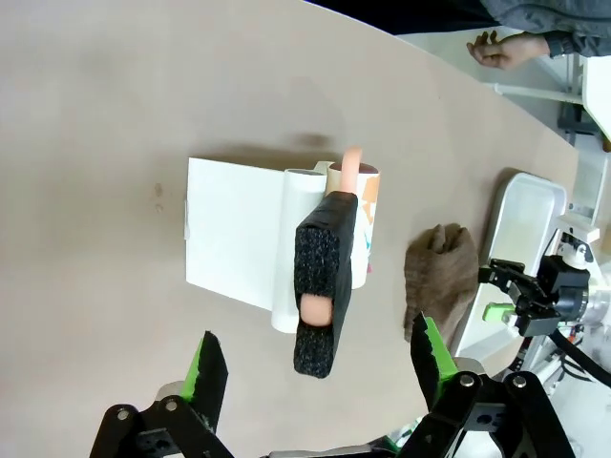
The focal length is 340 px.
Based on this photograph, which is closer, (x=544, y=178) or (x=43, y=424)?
(x=43, y=424)

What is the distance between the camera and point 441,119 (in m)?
0.36

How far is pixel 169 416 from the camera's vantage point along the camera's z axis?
90 mm

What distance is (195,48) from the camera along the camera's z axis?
0.21 meters

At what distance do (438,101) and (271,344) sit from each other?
32.5cm

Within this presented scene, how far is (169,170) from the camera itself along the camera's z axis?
237 millimetres

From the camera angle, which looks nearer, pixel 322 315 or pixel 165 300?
pixel 322 315

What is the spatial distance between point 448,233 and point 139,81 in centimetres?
39.3

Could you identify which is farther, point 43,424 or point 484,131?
point 484,131

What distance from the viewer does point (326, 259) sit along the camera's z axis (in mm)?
147

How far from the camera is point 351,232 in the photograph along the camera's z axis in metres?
0.18

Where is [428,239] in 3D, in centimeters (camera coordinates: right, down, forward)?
(14.6, -0.9, 41.7)

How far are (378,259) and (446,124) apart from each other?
179mm

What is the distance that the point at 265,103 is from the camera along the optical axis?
25.7cm

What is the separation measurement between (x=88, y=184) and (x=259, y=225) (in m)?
0.13

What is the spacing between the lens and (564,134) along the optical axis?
2.66 meters

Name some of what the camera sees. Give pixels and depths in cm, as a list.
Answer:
- white stand (235, 235): 24.1 cm
- lint roller (363, 243): 27.1 cm
- black foam handle (324, 281): 15.1 cm

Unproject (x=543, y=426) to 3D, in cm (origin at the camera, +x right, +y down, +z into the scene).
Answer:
(6.5, 5.0, 7.2)
